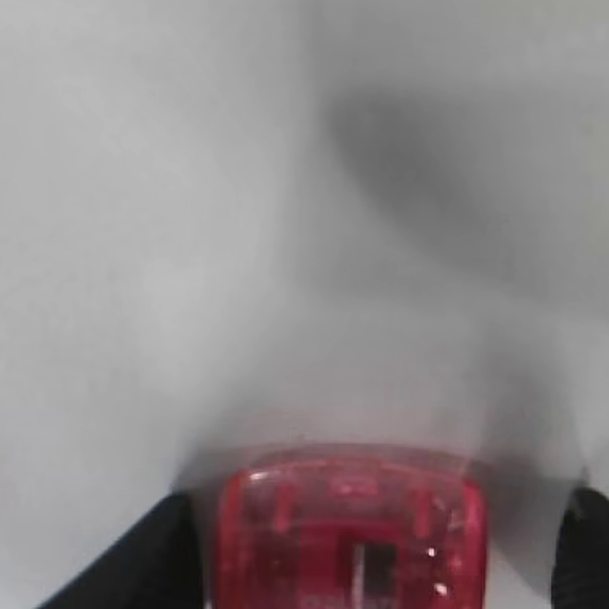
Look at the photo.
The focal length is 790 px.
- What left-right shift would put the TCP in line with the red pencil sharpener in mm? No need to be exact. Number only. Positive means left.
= 3
